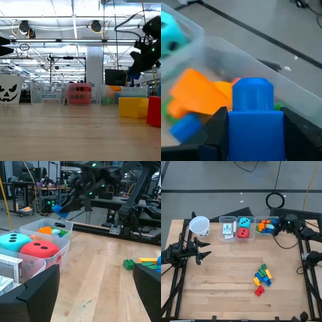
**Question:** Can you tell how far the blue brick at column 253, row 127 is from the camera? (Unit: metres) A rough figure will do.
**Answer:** 0.1

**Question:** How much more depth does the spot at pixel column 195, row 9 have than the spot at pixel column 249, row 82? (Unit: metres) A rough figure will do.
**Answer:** 1.8

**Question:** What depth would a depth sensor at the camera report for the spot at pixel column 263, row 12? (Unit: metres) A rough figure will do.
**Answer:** 1.9

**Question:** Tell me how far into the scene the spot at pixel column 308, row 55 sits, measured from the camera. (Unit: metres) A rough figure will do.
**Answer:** 1.5

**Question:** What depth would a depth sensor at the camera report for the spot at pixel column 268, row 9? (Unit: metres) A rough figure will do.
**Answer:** 2.0

